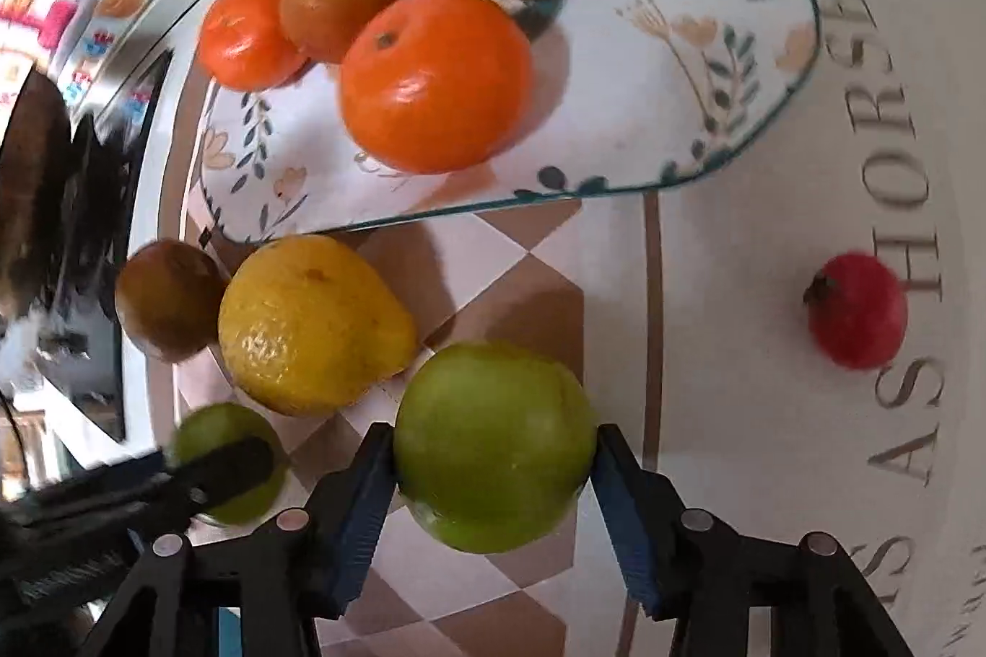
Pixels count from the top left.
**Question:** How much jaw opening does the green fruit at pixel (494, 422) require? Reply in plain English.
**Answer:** I'd put it at 4.9 cm.

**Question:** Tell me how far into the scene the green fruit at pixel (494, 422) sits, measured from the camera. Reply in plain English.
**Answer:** Looks like 9.8 cm.

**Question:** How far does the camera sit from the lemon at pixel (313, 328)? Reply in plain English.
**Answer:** 12.0 cm or so.

